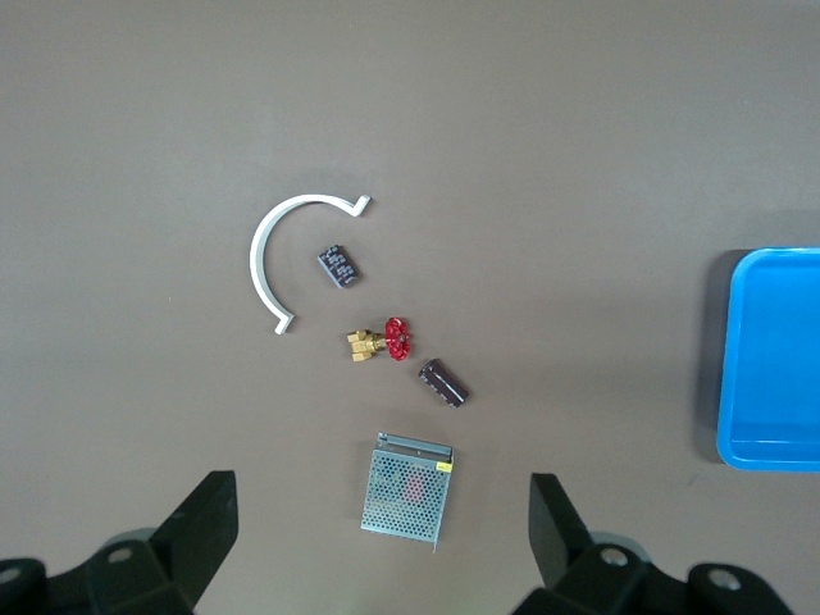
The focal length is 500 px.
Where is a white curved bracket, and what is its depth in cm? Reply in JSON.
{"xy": [263, 231], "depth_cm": 59.7}
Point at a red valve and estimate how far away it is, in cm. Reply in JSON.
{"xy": [397, 336], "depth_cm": 58.0}
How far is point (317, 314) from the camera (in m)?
0.628
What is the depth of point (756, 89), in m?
0.554
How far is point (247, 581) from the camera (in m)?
0.690
